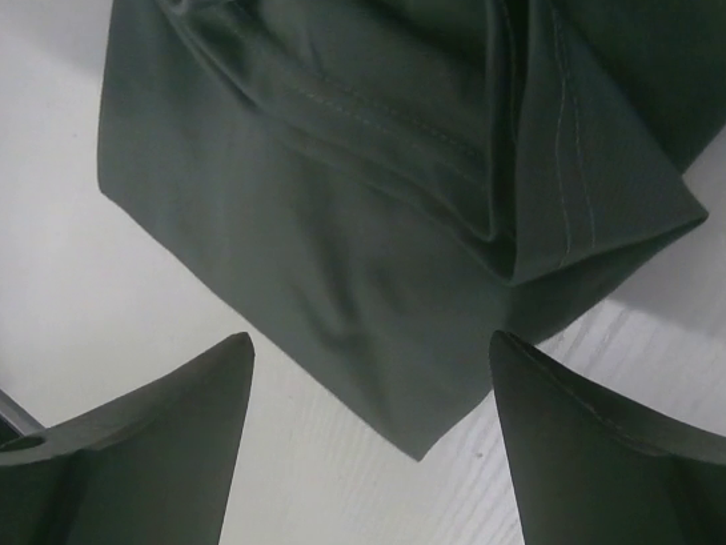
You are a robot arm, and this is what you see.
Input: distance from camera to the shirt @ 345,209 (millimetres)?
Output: The distance from the camera to the shirt @ 345,209 is 199 mm.
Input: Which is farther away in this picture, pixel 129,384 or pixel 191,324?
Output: Of the pair pixel 129,384 and pixel 191,324, the one farther out is pixel 129,384.
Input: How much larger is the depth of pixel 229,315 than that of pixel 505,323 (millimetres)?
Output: Depth-wise, pixel 229,315 exceeds pixel 505,323 by 90 mm.
